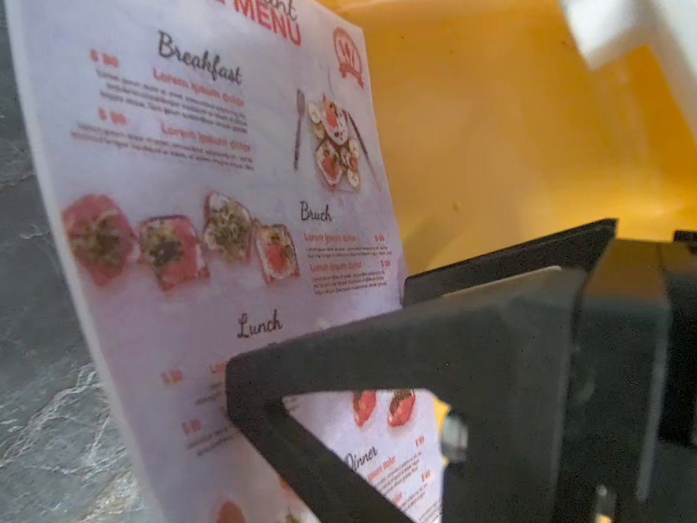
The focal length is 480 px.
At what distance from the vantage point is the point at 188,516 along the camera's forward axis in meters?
0.10

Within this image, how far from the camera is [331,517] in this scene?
0.311 ft

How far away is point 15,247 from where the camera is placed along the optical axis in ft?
0.57

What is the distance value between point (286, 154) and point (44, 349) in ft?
0.36

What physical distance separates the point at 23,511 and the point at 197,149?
13.6 centimetres

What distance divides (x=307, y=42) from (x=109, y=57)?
81mm

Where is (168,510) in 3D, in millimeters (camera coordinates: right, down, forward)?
(-35, 46, 92)

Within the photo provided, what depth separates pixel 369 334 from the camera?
0.279ft

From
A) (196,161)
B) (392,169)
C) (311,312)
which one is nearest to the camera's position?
(196,161)

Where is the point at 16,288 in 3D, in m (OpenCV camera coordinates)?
(-0.119, 0.010, 0.172)

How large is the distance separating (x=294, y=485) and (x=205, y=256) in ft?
0.18

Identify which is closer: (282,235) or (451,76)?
(282,235)

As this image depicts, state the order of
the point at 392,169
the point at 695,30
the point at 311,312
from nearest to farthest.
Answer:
the point at 695,30, the point at 311,312, the point at 392,169

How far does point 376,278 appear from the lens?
0.602 ft

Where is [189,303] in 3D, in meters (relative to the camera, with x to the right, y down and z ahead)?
(-0.037, 0.009, 0.111)

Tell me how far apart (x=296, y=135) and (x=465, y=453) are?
0.11 m

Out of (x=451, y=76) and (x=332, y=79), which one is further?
(x=451, y=76)

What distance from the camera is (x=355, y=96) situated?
194 millimetres

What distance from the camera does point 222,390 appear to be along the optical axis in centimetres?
11.2

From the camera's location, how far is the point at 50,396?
0.17m

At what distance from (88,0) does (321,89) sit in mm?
83

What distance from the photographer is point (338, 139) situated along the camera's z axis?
6.99 inches

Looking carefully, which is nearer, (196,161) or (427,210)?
(196,161)
